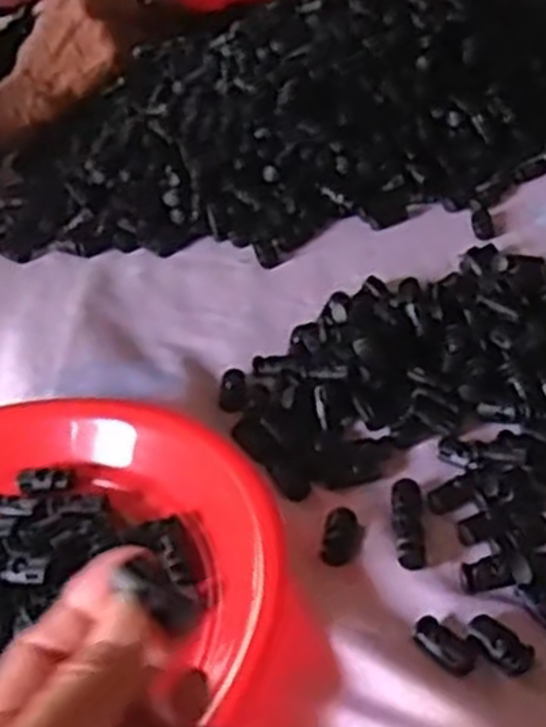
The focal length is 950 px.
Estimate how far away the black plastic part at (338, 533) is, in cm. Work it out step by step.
Edges: (341, 506), (341, 566)
Physical span ≈ 2.7 cm
Apparent span = 566 − 506 = 60 px
Distance from the camera = focal length × physical span / apparent span = 950 × 2.7 / 60 = 42.8 cm
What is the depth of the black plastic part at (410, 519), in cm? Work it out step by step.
Edges: (404, 478), (410, 570)
Physical span ≈ 4.2 cm
Apparent span = √((410 − 404)² + (570 − 478)²) = 92 px
Distance from the camera = focal length × physical span / apparent span = 950 × 4.2 / 92 = 43.4 cm
